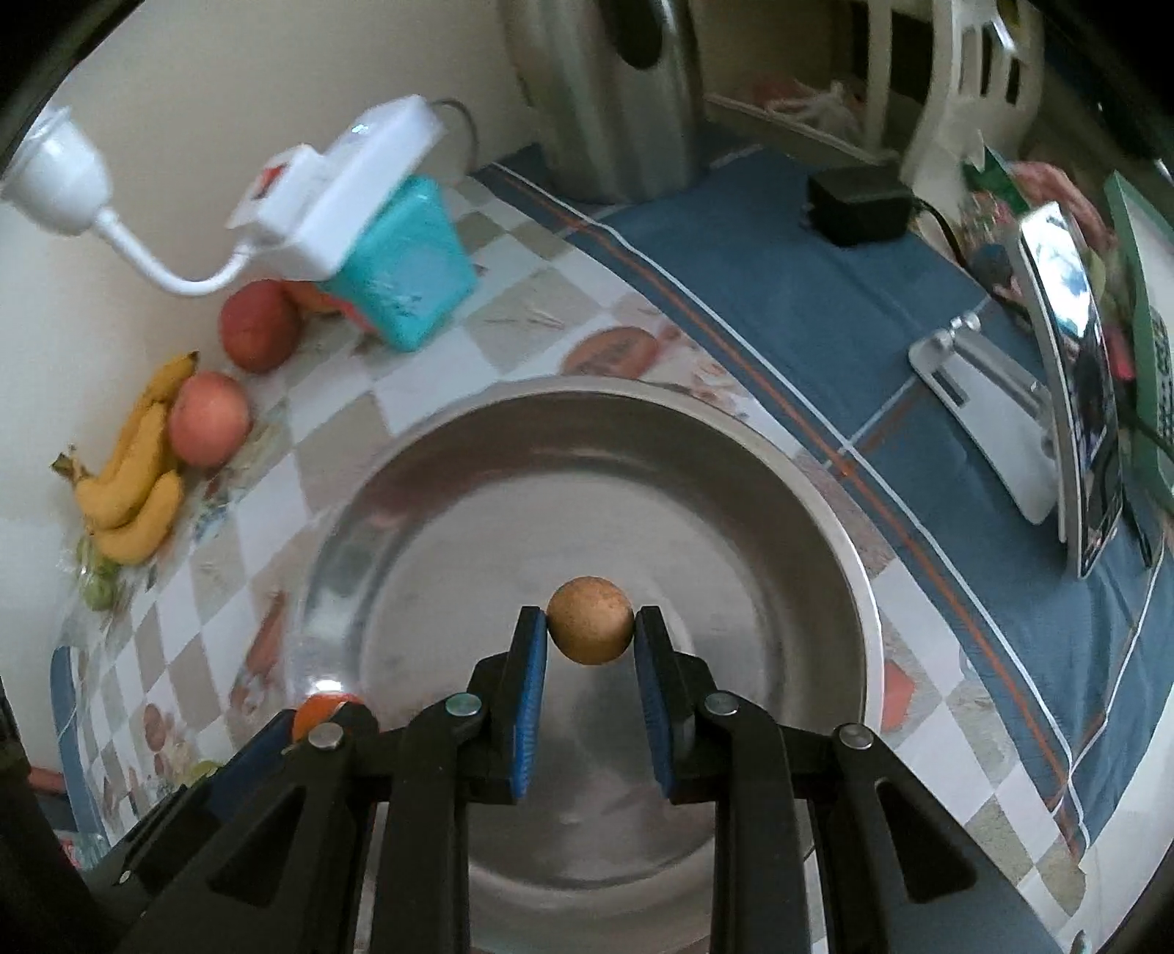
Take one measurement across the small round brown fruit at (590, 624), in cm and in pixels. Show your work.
True span ≈ 2.6 cm
Endpoints: (586, 576), (595, 666)
Span in pixels = sqrt((595 - 586)^2 + (666 - 576)^2) = 90 px
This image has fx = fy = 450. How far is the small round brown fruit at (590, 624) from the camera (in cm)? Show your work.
Depth = focal length * true span / span in pixels = 450 * 2.6 / 90 = 13.0 cm
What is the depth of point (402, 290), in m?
0.21
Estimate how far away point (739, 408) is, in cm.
18.4
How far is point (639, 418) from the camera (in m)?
0.16
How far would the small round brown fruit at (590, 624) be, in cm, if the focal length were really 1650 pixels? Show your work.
Depth = focal length * true span / span in pixels = 1650 * 2.6 / 90 = 47.7 cm
